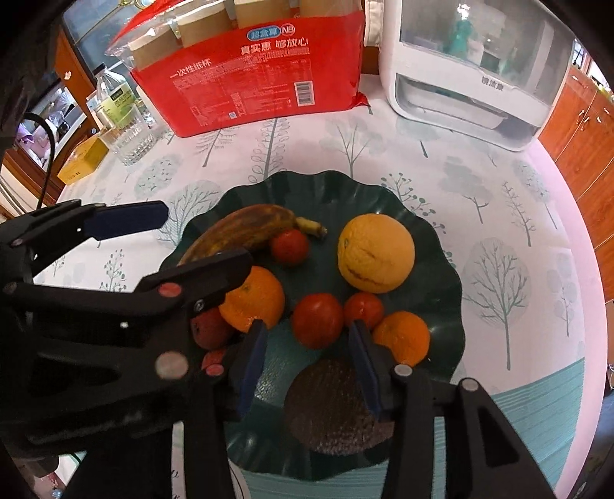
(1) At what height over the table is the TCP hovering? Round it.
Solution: 4 cm
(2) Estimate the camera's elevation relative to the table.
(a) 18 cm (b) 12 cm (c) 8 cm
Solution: a
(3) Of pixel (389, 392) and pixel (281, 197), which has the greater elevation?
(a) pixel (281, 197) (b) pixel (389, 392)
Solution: b
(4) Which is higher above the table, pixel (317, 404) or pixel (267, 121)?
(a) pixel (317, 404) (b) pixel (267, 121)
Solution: a
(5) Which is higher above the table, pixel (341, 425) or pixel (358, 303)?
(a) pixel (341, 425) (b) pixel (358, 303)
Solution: a
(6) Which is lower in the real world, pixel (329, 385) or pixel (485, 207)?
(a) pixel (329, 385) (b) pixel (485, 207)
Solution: b
